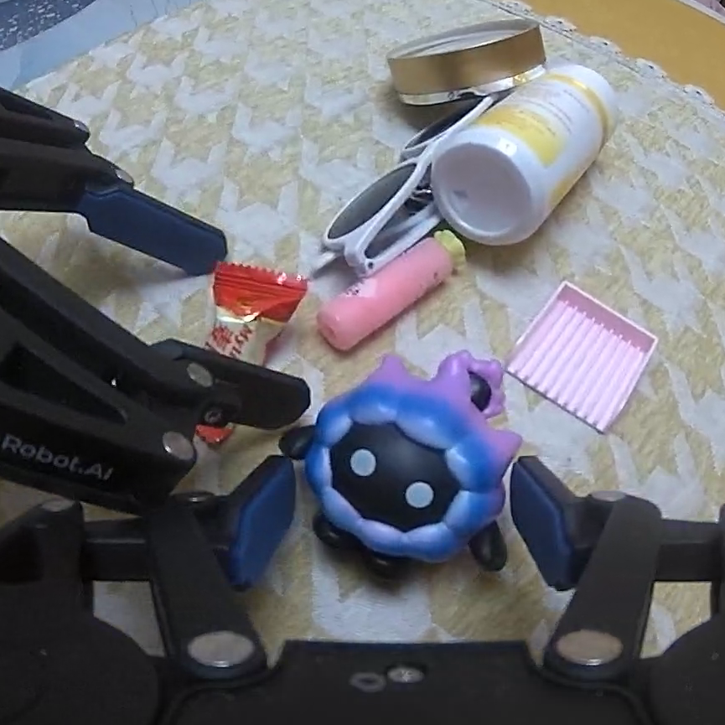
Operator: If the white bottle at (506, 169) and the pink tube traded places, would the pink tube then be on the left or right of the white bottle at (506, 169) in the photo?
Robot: Right
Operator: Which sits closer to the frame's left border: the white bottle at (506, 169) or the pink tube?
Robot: The pink tube
